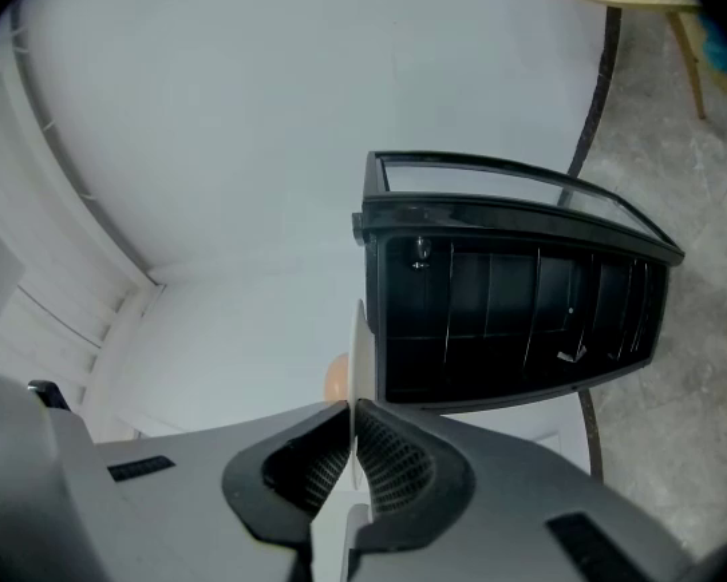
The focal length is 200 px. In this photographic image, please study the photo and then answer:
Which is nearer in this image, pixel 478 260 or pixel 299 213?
pixel 478 260

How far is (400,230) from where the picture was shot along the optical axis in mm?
322

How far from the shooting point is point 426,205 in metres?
0.264

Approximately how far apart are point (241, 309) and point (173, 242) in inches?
27.23

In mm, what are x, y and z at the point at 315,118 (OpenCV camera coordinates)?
(-170, -644, 610)

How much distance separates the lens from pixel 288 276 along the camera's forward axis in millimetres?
1121

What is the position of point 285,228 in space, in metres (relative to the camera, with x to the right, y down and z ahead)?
(-0.392, -0.323, 0.963)

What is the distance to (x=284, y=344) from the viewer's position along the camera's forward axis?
865 mm

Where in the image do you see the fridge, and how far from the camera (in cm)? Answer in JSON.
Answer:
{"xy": [510, 317], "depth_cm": 63.7}

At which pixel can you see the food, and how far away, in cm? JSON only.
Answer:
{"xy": [336, 379], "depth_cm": 11.9}

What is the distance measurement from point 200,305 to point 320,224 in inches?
36.50

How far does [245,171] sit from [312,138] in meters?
0.336

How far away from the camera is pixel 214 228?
936 mm

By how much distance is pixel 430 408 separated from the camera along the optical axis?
1.173ft

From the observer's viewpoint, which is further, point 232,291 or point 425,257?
point 232,291

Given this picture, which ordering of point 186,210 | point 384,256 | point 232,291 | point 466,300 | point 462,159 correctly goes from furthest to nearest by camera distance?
1. point 232,291
2. point 186,210
3. point 466,300
4. point 462,159
5. point 384,256

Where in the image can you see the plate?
(359, 356)

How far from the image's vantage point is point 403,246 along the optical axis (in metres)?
0.379

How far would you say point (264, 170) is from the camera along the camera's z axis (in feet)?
2.450

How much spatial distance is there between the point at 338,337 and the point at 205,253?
1004 mm
